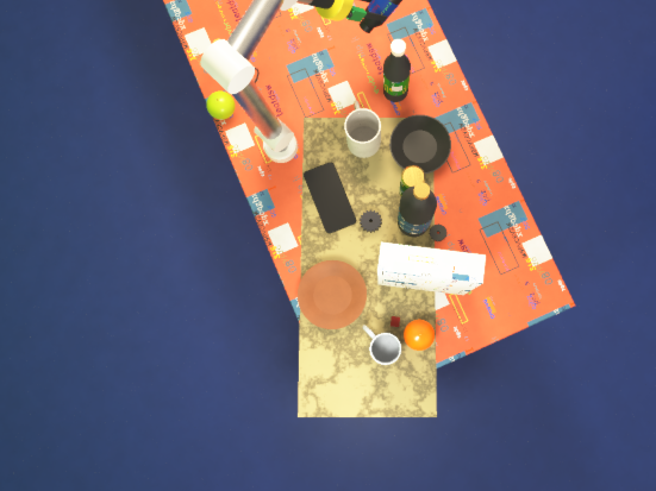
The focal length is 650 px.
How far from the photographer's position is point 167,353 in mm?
2149

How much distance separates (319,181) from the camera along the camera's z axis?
151.5 centimetres

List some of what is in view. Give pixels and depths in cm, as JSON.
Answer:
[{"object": "mug", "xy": [383, 347], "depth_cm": 144.8}, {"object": "box", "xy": [430, 269], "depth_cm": 118.4}, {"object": "plate", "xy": [331, 294], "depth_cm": 147.6}, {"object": "gear", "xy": [370, 225], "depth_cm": 148.2}]

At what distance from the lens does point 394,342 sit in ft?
4.751

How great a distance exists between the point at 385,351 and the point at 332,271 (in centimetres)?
21.6

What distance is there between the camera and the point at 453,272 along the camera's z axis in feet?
3.870

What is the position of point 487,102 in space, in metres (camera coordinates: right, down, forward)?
(0.550, -0.493, 2.194)

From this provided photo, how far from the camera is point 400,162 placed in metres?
1.496

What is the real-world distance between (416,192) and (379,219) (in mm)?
294

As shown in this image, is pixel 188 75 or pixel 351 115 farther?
pixel 188 75

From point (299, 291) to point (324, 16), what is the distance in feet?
1.936

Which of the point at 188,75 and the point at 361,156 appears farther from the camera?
the point at 188,75

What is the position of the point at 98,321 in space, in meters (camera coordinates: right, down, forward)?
(-0.745, 0.249, 2.183)

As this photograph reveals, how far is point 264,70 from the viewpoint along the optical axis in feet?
5.173

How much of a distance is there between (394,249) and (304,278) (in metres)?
0.336

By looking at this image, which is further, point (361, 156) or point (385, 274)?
point (361, 156)

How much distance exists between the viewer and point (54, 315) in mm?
2198

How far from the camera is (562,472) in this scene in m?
1.989
